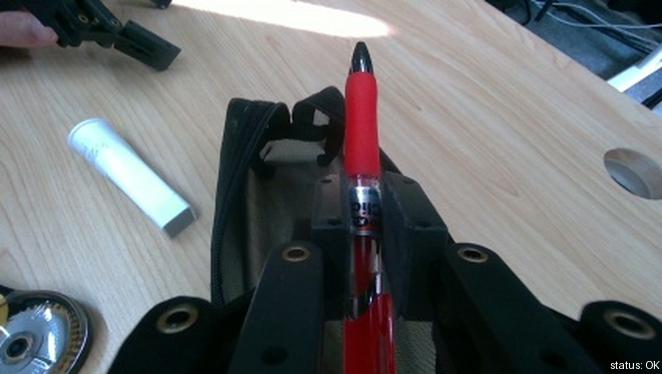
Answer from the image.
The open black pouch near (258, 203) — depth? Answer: Around 21.4 centimetres.
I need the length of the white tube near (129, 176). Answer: About 9.2 centimetres.
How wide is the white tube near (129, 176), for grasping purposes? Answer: Approximately 2.0 centimetres.
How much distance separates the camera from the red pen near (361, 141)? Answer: About 12.7 centimetres from the camera.
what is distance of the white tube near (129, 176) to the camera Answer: I'd estimate 19.3 centimetres.
